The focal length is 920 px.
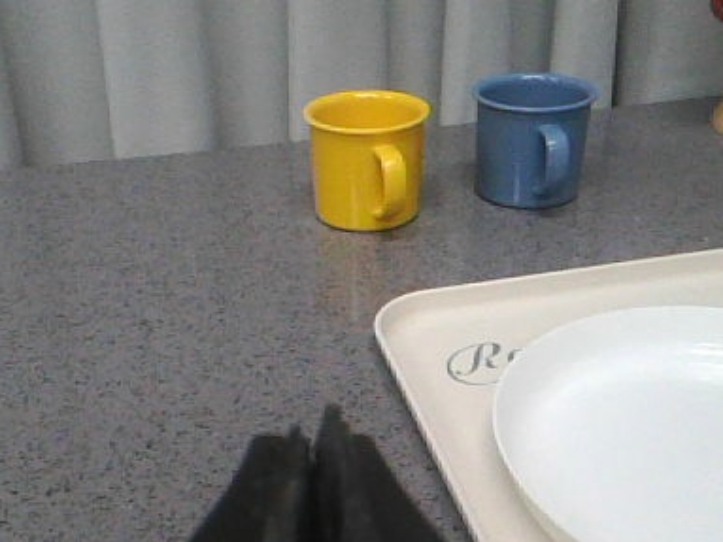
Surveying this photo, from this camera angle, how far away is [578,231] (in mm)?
577

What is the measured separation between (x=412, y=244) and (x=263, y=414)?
0.189m

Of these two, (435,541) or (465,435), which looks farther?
(465,435)

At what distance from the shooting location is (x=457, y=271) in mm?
533

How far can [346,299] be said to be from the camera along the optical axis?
19.79 inches

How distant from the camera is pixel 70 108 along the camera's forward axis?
699mm

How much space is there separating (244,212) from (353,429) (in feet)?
0.834

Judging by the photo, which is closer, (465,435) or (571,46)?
(465,435)

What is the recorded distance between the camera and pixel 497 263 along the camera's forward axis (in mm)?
540

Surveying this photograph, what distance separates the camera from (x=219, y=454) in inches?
15.10

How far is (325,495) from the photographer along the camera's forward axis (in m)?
0.110

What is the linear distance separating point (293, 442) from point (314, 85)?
631 mm

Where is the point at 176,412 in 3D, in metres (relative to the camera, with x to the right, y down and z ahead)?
(-0.083, 0.063, 0.410)

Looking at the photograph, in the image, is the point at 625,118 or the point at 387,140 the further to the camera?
the point at 625,118

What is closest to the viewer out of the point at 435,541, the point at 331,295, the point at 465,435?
the point at 435,541

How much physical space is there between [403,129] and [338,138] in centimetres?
3.9

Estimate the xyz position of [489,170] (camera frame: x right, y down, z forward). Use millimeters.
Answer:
(84, -65, 613)

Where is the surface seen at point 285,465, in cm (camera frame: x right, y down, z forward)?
(-0.9, 2.3, 11.0)

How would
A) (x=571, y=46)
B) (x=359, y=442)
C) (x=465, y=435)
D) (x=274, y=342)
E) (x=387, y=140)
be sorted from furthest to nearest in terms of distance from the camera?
(x=571, y=46) → (x=387, y=140) → (x=274, y=342) → (x=465, y=435) → (x=359, y=442)

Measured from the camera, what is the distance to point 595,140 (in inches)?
28.39

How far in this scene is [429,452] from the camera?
384 mm

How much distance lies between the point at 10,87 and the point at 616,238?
1.452 feet

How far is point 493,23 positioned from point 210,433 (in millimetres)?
466
